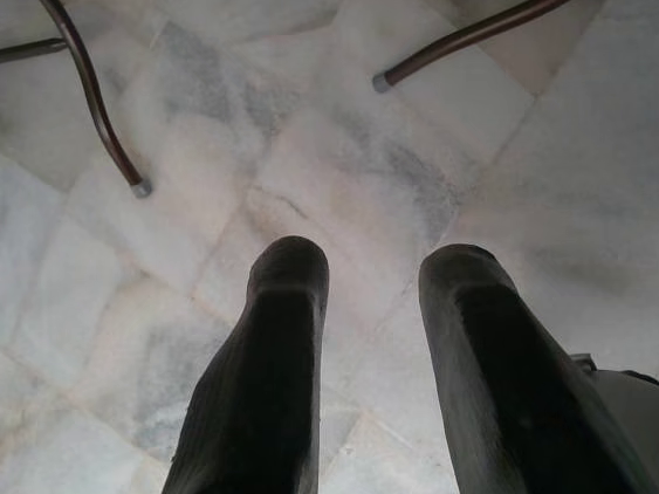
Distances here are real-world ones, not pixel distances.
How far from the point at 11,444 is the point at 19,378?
0.11 m

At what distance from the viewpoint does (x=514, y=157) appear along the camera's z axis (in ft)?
2.19

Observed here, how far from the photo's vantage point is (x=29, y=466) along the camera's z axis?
0.81m

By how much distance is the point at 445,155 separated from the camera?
682 millimetres

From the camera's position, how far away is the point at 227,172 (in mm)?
737

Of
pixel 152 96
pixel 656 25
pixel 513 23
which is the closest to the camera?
pixel 513 23

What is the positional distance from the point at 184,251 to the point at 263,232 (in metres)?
0.13

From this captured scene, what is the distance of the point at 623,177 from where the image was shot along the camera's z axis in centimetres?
64.0

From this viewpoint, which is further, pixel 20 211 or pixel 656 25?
pixel 20 211

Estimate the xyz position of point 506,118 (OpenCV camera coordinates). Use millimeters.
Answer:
(249, -181, 670)

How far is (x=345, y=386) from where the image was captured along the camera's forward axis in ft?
2.27

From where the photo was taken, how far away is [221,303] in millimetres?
733

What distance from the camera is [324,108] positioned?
28.07 inches

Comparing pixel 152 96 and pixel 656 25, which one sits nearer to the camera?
pixel 656 25

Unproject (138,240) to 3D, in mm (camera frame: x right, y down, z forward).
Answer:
(-303, -10, 766)

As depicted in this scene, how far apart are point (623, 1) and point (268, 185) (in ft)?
1.85

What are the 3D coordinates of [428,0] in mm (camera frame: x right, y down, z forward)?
(143, -356, 684)

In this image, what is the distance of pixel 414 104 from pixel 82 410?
0.71 m

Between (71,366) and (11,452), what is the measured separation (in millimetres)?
186

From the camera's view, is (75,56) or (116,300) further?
(116,300)

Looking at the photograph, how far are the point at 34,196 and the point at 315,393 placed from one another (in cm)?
90.4

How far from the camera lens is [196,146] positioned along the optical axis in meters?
0.75

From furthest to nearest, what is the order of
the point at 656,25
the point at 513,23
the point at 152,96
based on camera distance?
the point at 152,96 > the point at 656,25 > the point at 513,23
